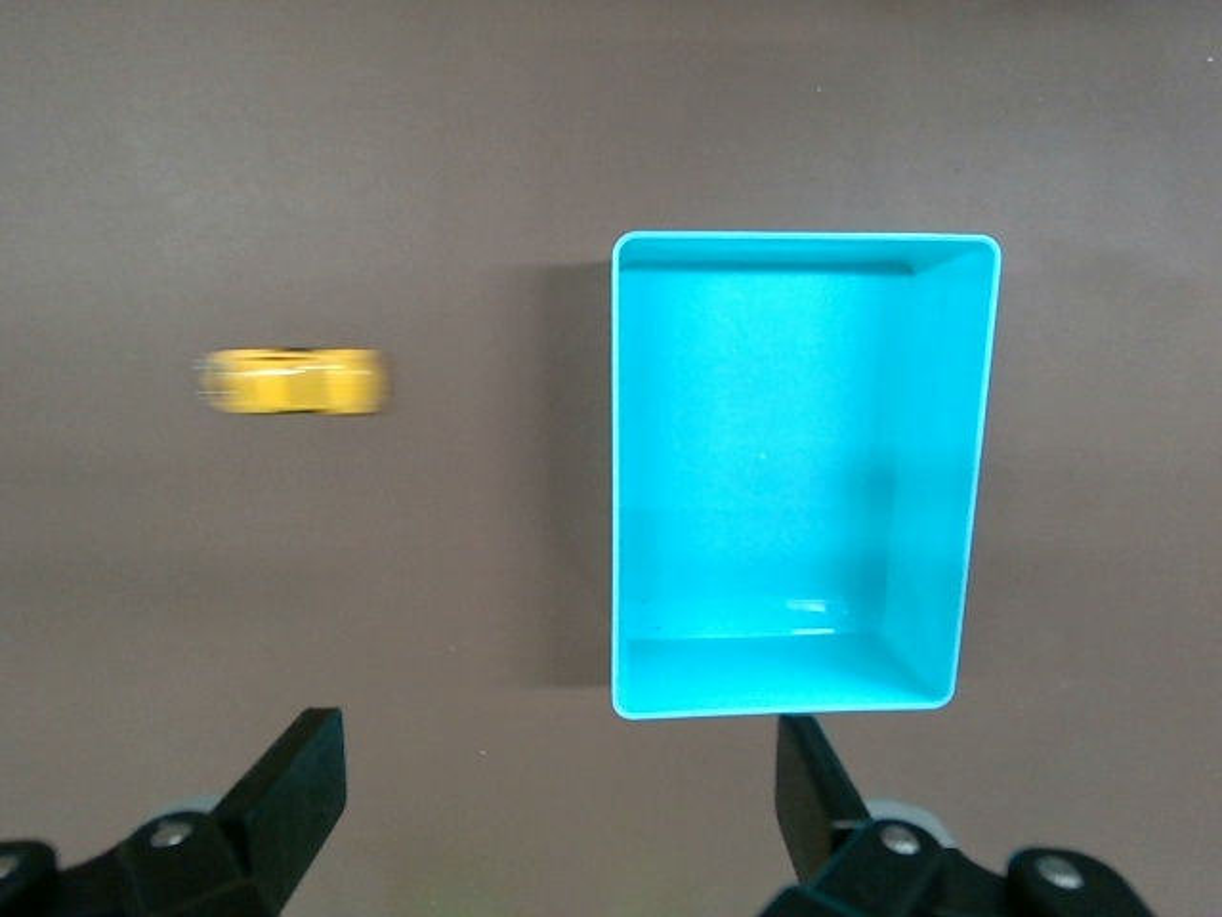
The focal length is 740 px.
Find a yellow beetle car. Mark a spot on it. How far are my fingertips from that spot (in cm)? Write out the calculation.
Where the fingertips would meet: at (566, 730), depth ≈ 16.4 cm
Yellow beetle car: at (270, 381), depth ≈ 54.6 cm
Forward = object depth - fingertip depth = 54.6 - 16.4 = 38.2 cm
Right of the fingertips ≈ -24.5 cm
Down from the fingertips ≈ -11.9 cm
Distance = sqrt(forward^2 + right^2 + down^2) = sqrt(38.2^2 + (-24.5)^2 + (-11.9)^2) = 46.9 cm
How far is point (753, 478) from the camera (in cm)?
58.2
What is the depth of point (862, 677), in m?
0.550
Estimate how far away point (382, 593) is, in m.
0.583
